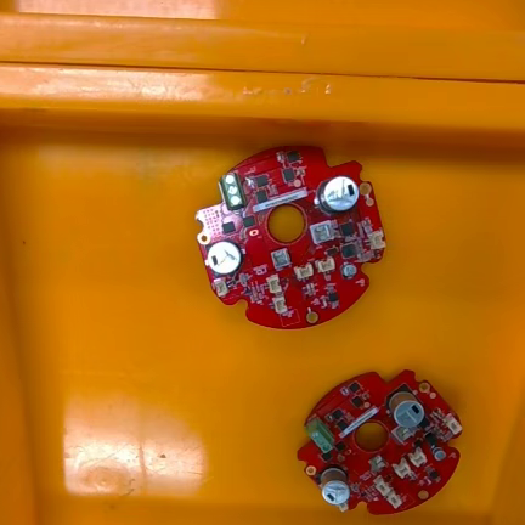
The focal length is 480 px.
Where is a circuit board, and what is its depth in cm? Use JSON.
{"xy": [342, 220], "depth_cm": 23.8}
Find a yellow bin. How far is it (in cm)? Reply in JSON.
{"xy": [84, 346], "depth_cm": 27.5}
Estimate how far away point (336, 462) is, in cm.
28.9
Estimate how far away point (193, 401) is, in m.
0.286
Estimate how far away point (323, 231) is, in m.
0.239
